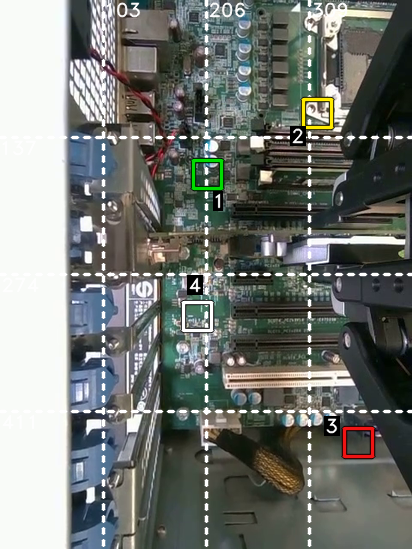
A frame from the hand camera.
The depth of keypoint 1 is 212 millimeters.
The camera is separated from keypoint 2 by 215 millimeters.
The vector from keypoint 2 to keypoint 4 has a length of 151 millimeters.
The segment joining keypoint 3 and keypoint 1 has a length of 191 millimeters.
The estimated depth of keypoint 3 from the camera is 207 millimeters.
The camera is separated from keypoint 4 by 212 millimeters.
